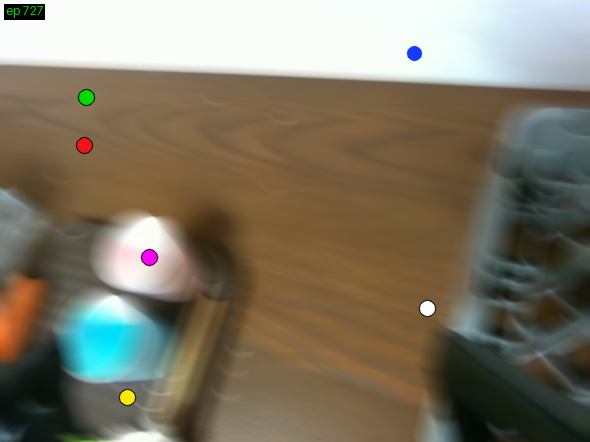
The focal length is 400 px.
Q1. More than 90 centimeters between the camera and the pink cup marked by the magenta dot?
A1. No

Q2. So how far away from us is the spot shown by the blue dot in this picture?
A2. 45.6 centimeters

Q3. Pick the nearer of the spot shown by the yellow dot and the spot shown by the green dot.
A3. The spot shown by the yellow dot

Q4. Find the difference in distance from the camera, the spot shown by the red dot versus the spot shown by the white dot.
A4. 21.3 centimeters

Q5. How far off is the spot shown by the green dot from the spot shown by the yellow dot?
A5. 49.4 centimeters

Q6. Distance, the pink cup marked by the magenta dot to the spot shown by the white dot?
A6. 27.5 centimeters

